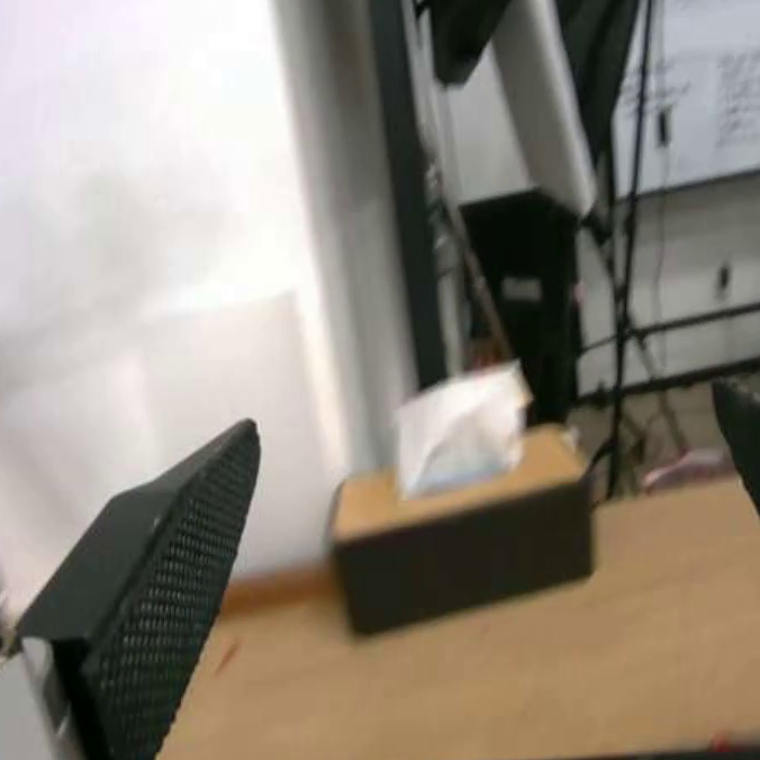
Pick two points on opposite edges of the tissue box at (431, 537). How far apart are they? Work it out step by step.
Actual span ≈ 22.6 cm
Edge pixels: (333, 564), (590, 495)
Span in the image = √((590 - 333)² + (564 - 495)²) = 266 px
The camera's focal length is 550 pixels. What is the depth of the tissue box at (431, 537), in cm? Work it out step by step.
Distance = focal length · actual span / span in the image = 550 · 22.6 / 266 = 46.7 cm
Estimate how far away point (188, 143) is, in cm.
49.7
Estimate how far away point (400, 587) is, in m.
0.473
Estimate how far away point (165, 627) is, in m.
0.083
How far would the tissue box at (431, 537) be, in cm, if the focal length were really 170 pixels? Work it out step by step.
Distance = focal length · actual span / span in the image = 170 · 22.6 / 266 = 14.4 cm
